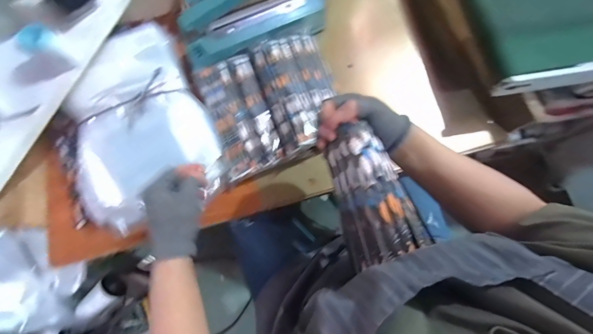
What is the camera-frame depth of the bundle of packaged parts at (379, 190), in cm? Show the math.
Opposite edges: (344, 123), (396, 257)
Physical size across the line of sight ≈ 17.8 cm
Size in pixels = √((396 - 344)² + (257 - 123)²) = 144 px
Focal length ≈ 270 px
Depth = focal length · physical size / size in pixels = 270 · 17.8 / 144 = 33.4 cm
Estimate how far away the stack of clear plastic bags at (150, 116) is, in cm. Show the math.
Opposite edges: (129, 28), (206, 199)
Physical size across the line of sight ≈ 34.4 cm
Size in pixels = √((206 - 129)² + (199 - 28)²) = 188 px
Depth = focal length · physical size / size in pixels = 270 · 34.4 / 188 = 49.4 cm
